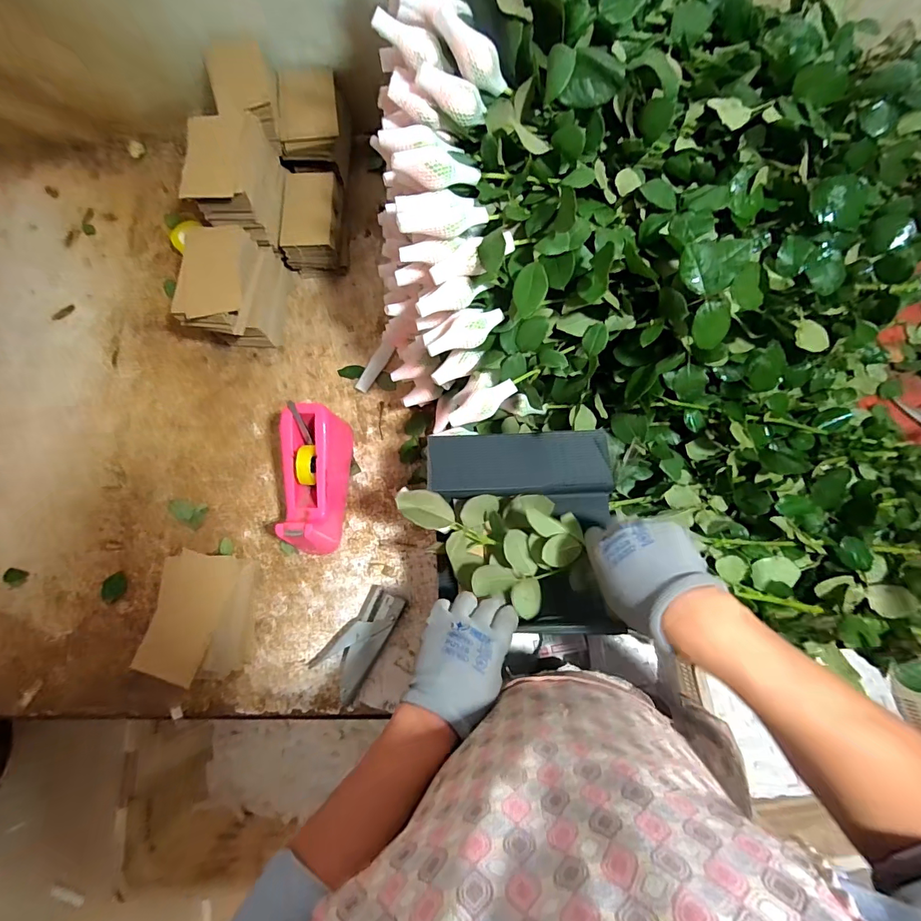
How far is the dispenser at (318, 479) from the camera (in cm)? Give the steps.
Opposite edges: (315, 402), (309, 554)
Real size ~ 21.6 cm
Size in pixels = sqrt((315 - 309)**2 + (554 - 402)**2) = 152 px
Focal length ~ 440 px
Depth = focal length * real size / size in pixels = 440 * 21.6 / 152 = 62.5 cm
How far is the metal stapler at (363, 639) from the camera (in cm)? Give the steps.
Opposite edges: (402, 595), (340, 707)
Real size ~ 17.7 cm
Size in pixels = sqrt((402 - 340)**2 + (707 - 595)**2) = 128 px
Depth = focal length * real size / size in pixels = 440 * 17.7 / 128 = 60.8 cm
